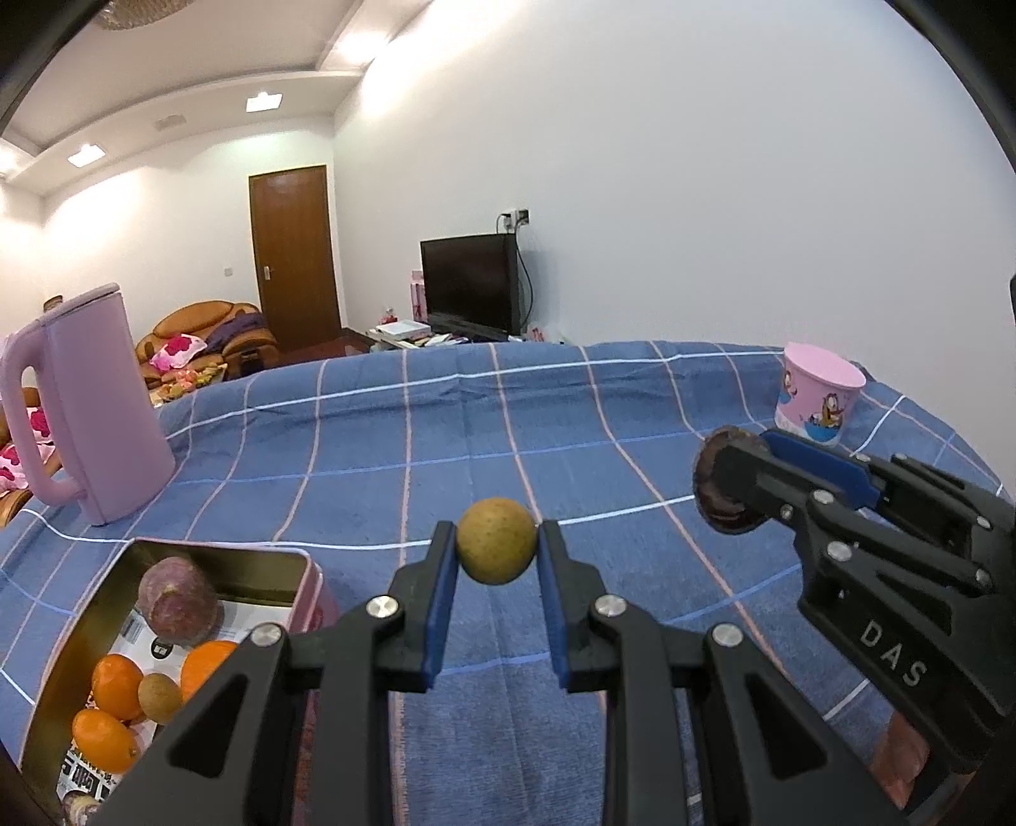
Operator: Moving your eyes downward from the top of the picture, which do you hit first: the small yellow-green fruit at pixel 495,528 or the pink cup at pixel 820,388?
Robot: the pink cup
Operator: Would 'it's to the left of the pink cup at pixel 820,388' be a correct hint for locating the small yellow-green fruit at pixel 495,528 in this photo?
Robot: yes
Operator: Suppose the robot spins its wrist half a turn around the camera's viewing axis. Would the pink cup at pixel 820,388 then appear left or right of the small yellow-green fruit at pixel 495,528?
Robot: left
